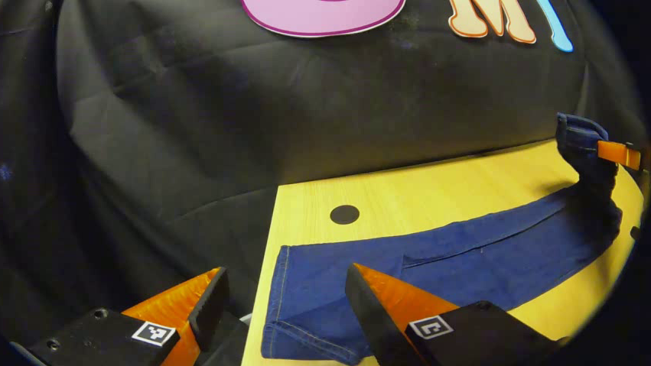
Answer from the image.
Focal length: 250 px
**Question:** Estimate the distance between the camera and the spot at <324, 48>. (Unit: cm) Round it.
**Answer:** 34

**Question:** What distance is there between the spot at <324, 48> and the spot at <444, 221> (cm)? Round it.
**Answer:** 38

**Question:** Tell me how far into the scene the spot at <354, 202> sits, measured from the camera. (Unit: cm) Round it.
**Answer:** 48

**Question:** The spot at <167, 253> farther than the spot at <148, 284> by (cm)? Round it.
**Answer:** 7

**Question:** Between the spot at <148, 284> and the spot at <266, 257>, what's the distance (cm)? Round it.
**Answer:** 39

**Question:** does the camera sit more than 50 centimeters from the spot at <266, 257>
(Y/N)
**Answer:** N

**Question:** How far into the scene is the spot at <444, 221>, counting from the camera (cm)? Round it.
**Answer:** 39

